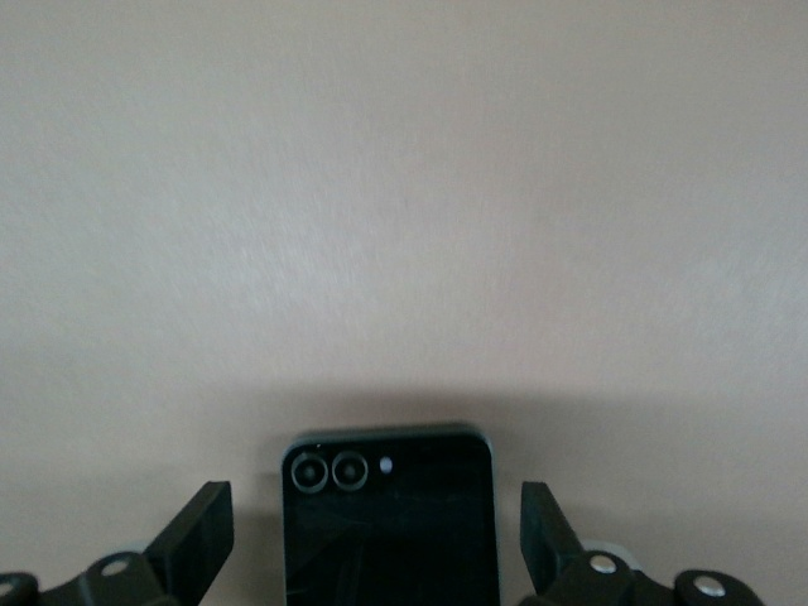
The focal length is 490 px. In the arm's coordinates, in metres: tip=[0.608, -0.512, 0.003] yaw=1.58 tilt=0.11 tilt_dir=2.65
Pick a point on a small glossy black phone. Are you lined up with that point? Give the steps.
Small glossy black phone: at (388, 516)
Where the gripper would land: (377, 493)
Offset right in the picture ≈ 0.003 m
Offset up in the picture ≈ -0.006 m
Picture right, in the arm's axes = (cos(yaw), sin(yaw)) = (cos(1.58), sin(1.58)) = (-0.009, 1.000)
Picture up, in the arm's axes = (-sin(yaw), cos(yaw)) = (-1.000, -0.009)
Move = offset right × picture right + offset up × picture up = 0.003 × (-0.009, 1.000) + (-0.006) × (-1.000, -0.009) = (0.006, 0.003) m
Target = tip + move = (0.608, -0.512) + (0.006, 0.003) = (0.614, -0.509) m
Length of the move = √(0.006² + 0.003²) = 0.007 m
Lined up (within 0.02 m)? 0.007 < 0.02, so yes
